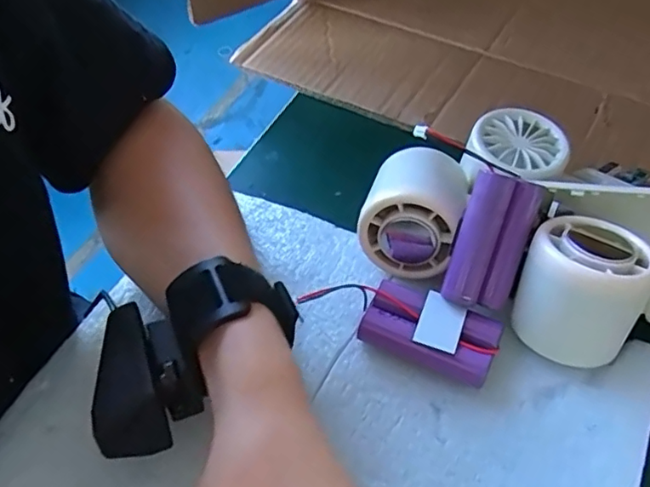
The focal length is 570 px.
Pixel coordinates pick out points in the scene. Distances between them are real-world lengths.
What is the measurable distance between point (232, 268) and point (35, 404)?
0.132m

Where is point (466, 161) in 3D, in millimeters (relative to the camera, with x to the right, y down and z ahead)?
(80, -46, 319)

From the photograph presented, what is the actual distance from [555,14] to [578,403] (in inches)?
17.50

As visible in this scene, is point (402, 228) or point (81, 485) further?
point (402, 228)

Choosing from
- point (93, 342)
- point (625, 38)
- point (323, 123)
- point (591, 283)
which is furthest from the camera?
point (625, 38)

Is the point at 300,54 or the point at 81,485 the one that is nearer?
the point at 81,485

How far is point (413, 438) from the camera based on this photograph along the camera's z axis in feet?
0.873

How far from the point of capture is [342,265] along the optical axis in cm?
32.6

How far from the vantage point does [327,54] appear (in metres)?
0.458

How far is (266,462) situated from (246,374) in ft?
0.114

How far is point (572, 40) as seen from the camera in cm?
59.0

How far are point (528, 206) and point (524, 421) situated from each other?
0.102 metres

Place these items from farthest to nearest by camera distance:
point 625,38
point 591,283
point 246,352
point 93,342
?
point 625,38 → point 93,342 → point 591,283 → point 246,352

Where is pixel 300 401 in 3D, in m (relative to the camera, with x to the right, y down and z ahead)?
(-0.009, 0.061, 0.219)

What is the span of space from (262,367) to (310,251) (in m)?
0.120

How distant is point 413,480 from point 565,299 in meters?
0.107

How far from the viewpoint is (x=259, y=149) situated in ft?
1.309

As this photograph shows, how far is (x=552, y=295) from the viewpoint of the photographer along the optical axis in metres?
0.263

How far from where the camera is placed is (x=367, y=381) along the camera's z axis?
28.3cm

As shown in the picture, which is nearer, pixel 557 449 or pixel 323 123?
pixel 557 449

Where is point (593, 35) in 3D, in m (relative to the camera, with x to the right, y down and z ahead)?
(0.268, -0.208, 0.568)

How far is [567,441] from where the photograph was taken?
0.261 m

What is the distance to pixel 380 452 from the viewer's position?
10.39 inches
